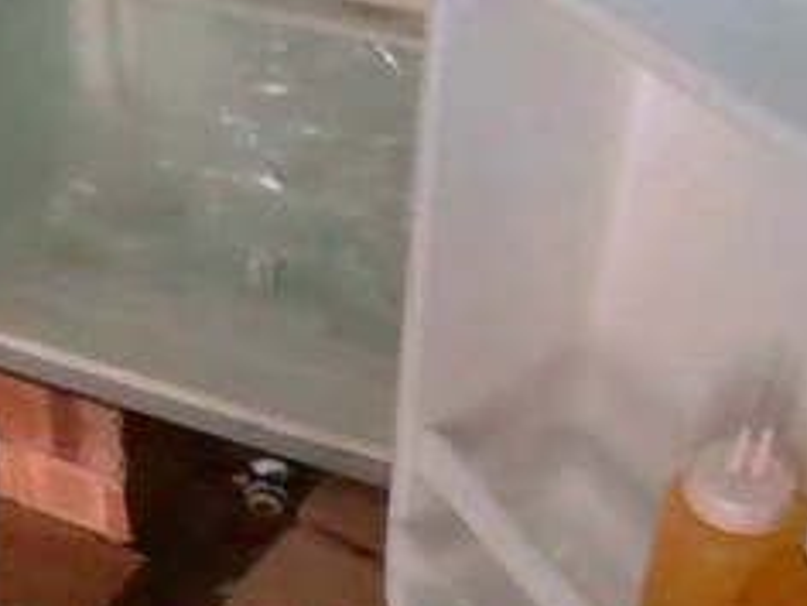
Since the matt white cap at 740,484 won't move, the fridge at 473,29 must go to the right in the image to meet it.
The fridge at 473,29 is the target; the vertical direction the matt white cap at 740,484 needs to travel in the image is up.
